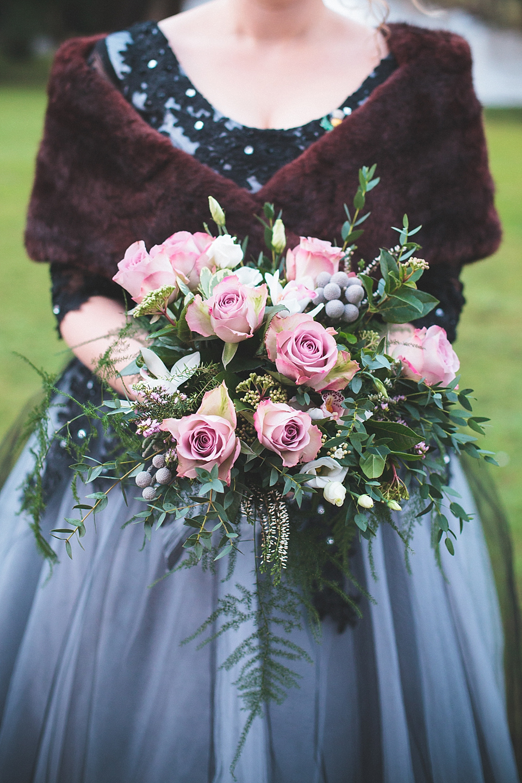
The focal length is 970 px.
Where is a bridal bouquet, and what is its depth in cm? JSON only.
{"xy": [273, 421], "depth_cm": 76.1}
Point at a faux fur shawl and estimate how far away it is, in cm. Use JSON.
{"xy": [311, 188], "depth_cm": 100.0}
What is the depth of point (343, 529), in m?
0.859
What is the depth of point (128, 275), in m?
0.820
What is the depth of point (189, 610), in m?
0.944
